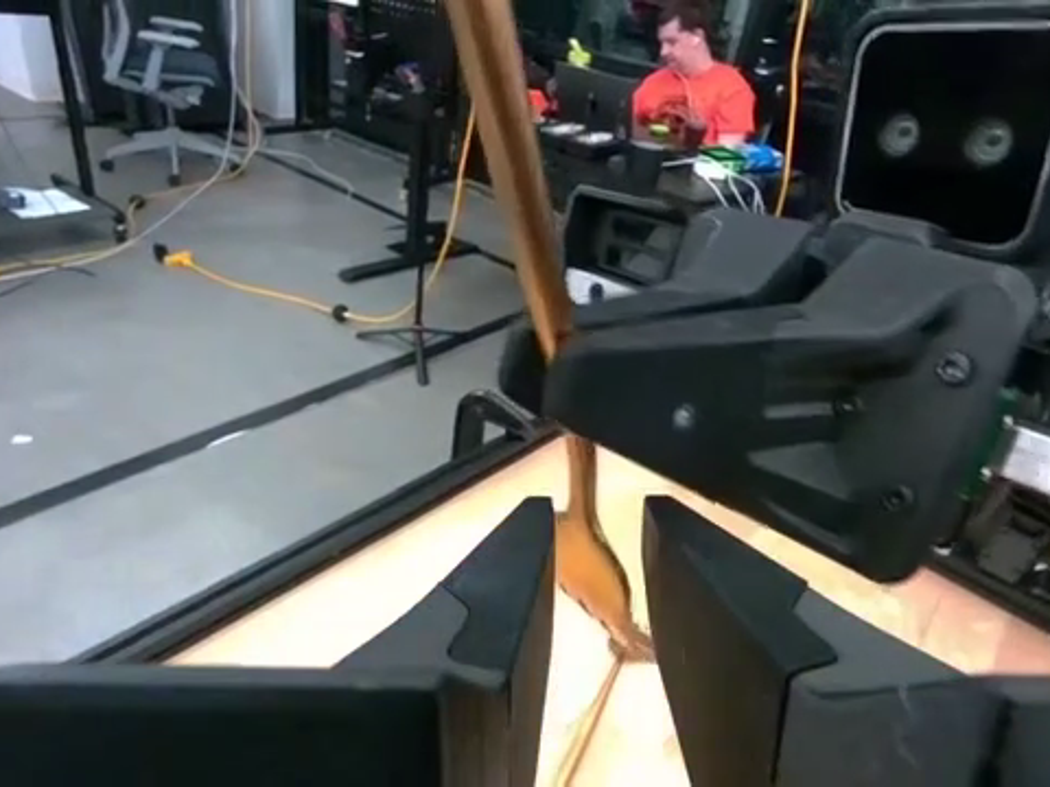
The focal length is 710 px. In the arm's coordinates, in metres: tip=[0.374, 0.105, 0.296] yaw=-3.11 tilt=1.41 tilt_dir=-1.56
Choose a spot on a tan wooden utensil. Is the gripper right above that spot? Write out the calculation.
Tan wooden utensil: at (502, 110)
Spot straight below the gripper: (594, 524)
Error right in the picture ≈ -0.024 m
Error up in the picture ≈ 0.003 m
Picture right, in the arm's axes = (cos(yaw), sin(yaw)) = (cos(-3.11), sin(-3.11)) = (-1.000, -0.032)
Picture up, in the arm's axes = (-sin(yaw), cos(yaw)) = (0.032, -1.000)
Move = error right × picture right + error up × picture up = -0.024 × (-1.000, -0.032) + 0.003 × (0.032, -1.000) = (0.024, -0.002) m
New position = tip + move = (0.374, 0.105) + (0.024, -0.002) = (0.398, 0.103) m
Length of the move = √(0.024² + (-0.002)²) = 0.024 m
Lined up (within 0.02 m)? 0.024 ≥ 0.02, so no
